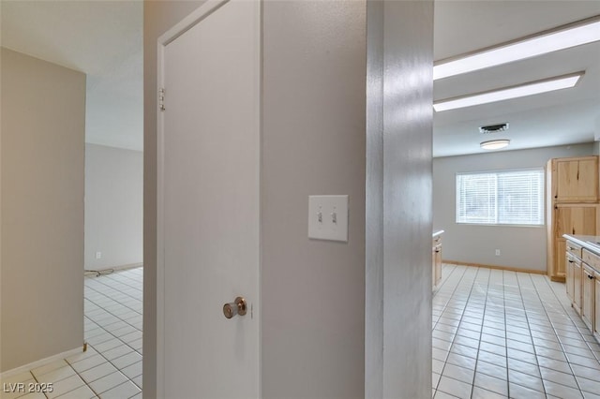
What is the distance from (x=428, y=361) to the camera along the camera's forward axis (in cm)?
156

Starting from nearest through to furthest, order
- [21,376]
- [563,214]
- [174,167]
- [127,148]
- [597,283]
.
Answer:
[174,167] → [21,376] → [597,283] → [563,214] → [127,148]

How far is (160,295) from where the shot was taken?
1.36 m

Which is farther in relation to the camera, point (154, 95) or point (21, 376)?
point (21, 376)

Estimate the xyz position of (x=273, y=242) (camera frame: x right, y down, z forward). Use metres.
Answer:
(-0.08, 0.13, 0.88)

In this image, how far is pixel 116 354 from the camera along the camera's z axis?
8.18 ft

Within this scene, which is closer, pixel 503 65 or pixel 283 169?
pixel 283 169

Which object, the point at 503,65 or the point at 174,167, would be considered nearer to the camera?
the point at 174,167

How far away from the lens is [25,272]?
7.34ft

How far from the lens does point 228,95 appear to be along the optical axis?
105 cm

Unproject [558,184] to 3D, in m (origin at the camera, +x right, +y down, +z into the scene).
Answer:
(4.42, -0.26, 4.77)

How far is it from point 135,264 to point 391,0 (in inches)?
263

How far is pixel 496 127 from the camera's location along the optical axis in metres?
3.79

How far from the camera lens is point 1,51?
84.1 inches

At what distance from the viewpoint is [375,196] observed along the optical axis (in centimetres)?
76

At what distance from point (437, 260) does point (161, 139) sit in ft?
14.1

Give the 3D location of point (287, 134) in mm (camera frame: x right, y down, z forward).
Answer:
(-39, -200, 857)

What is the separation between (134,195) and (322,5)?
6338 mm

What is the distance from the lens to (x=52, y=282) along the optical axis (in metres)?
2.38

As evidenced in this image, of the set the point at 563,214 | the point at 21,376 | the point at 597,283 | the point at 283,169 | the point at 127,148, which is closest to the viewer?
the point at 283,169

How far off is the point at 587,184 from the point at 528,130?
4.82 ft

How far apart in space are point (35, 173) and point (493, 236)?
7361 millimetres

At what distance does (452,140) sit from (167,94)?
4836mm
